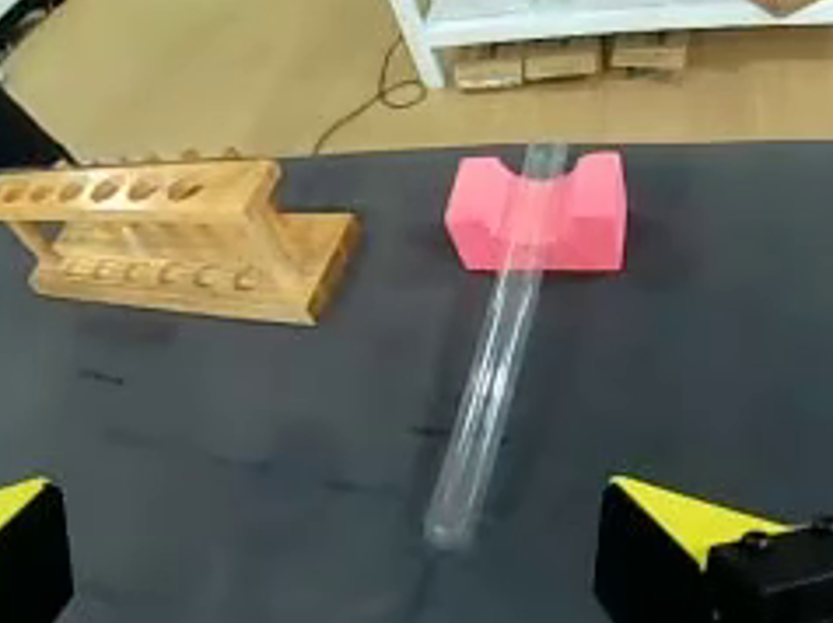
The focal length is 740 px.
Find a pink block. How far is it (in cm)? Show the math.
Location: (586, 229)
Endpoints: (446, 211), (624, 211)
Size in the image = 624 - 446 = 178 px
Actual size ≈ 8.4 cm
Distance from the camera = focal length × actual size / size in the image = 740 × 8.4 / 178 = 34.9 cm
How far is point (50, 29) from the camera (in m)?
3.506
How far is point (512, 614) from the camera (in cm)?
24.4
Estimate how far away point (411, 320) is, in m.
0.362
